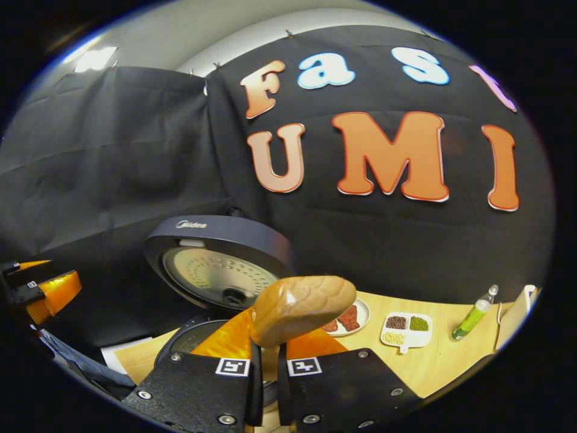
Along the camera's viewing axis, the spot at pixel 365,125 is 52.9 centimetres out.
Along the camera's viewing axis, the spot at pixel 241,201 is 95.9 centimetres out.
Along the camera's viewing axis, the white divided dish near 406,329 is 38.7 centimetres out.
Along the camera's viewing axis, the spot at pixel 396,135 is 49.0 centimetres out.
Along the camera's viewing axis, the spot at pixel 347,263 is 70.8 centimetres out.
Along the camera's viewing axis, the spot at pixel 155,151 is 73.0 centimetres out.
